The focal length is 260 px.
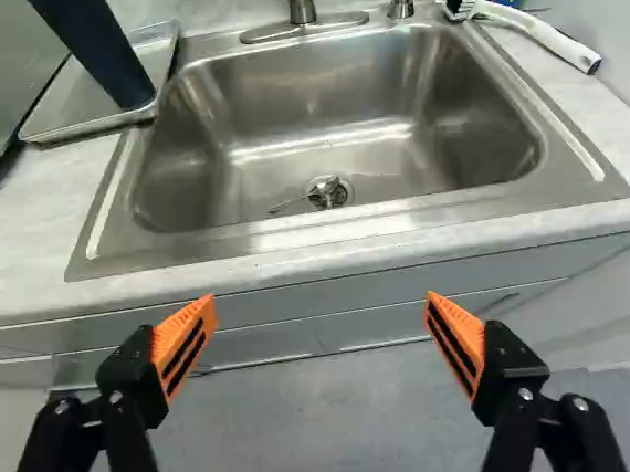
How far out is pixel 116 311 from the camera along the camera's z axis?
0.30 meters

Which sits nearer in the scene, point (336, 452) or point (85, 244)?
point (85, 244)

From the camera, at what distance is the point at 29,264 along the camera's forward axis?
0.31 m

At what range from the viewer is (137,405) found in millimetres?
103

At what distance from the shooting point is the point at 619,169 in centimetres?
28.5

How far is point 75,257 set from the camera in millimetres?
308

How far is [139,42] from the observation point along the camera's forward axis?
0.57 m

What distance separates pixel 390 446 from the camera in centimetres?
82.4

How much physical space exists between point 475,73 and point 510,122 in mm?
122

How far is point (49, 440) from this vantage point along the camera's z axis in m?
0.09

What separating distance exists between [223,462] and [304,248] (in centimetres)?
94.7

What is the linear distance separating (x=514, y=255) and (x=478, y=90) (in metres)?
0.29

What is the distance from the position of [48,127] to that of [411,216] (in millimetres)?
596

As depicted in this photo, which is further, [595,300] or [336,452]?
[336,452]

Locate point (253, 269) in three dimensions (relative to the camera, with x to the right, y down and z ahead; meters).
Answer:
(-0.064, 0.035, 0.278)

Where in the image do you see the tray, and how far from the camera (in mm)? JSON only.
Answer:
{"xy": [72, 105], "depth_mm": 469}

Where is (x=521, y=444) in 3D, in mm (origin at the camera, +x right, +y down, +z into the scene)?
(69, 70, 85)

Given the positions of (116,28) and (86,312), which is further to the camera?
(116,28)

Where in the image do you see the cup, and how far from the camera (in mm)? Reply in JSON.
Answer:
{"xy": [93, 34], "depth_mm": 360}
